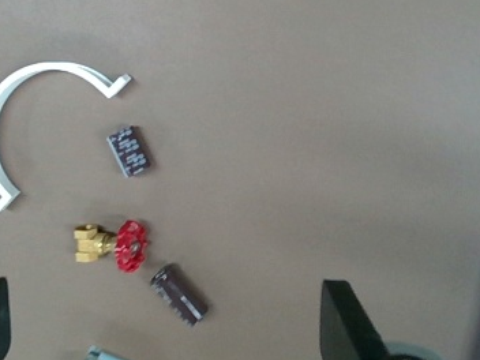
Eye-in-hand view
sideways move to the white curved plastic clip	left 3.1 inches
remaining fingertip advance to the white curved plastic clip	14.6 inches
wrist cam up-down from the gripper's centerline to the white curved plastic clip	up 2.0 inches
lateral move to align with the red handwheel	left 2.2 inches
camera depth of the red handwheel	20.7 inches
